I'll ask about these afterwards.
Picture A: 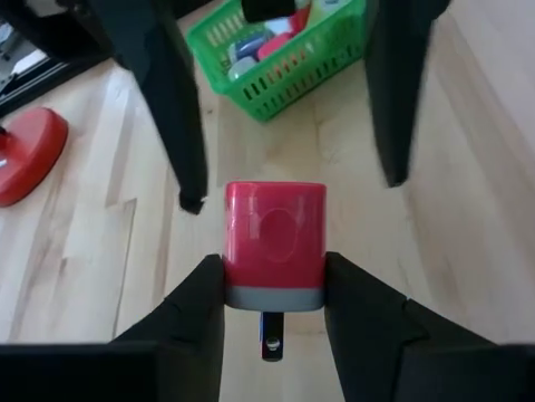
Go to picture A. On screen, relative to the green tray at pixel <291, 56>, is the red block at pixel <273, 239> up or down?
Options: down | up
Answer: down
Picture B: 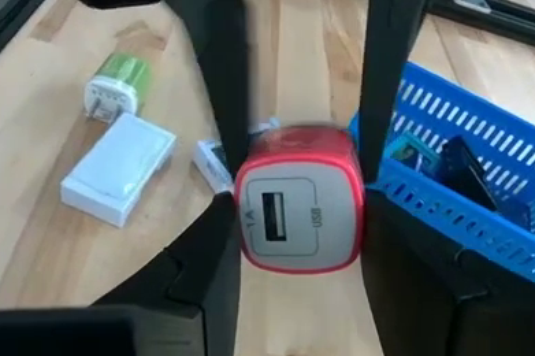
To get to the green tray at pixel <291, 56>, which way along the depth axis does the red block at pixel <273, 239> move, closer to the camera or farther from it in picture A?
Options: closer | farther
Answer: farther
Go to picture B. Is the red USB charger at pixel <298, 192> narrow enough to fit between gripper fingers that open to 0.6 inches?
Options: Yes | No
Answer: No
